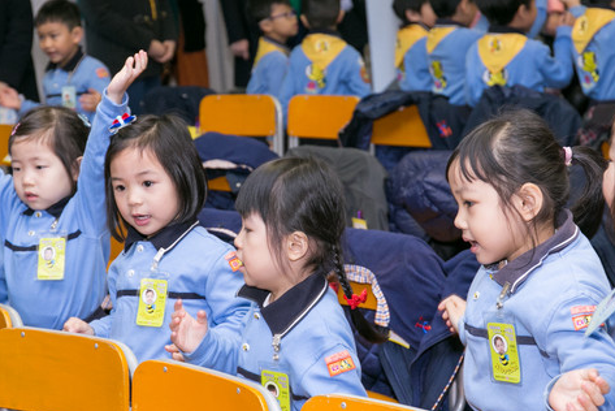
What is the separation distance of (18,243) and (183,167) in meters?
0.64

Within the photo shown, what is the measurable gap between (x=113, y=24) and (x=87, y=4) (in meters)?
0.23

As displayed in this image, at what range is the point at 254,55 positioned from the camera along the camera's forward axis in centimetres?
707

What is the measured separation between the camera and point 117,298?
2.53m

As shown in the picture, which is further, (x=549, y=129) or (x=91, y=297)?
(x=91, y=297)

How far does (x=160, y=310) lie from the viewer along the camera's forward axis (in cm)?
242

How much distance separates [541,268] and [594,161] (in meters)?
0.38

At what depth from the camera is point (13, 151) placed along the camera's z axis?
2.79 m

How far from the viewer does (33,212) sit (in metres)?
2.83

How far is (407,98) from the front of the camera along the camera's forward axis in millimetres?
4588

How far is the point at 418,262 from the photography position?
258cm

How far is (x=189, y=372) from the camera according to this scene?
1.88m

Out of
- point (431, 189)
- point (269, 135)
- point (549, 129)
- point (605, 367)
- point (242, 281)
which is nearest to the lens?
point (605, 367)

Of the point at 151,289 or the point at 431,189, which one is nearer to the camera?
the point at 151,289

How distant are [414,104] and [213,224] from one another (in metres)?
1.96

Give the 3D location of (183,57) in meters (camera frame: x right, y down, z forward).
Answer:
(-0.97, -1.16, 7.43)

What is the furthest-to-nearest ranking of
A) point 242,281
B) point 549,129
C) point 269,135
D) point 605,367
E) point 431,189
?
point 269,135, point 431,189, point 242,281, point 549,129, point 605,367

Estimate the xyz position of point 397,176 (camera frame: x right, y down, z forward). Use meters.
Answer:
(0.32, -0.10, 3.34)

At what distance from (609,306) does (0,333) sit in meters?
1.39

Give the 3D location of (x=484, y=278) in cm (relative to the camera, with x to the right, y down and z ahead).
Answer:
(37, 16, 200)

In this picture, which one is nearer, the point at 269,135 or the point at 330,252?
the point at 330,252

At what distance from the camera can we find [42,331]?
7.10 feet

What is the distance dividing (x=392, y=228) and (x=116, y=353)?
163cm
